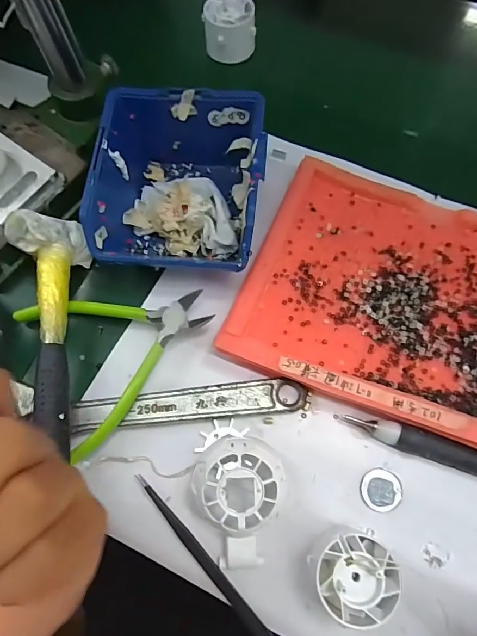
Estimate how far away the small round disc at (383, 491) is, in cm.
26.8
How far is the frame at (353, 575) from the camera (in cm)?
23.9
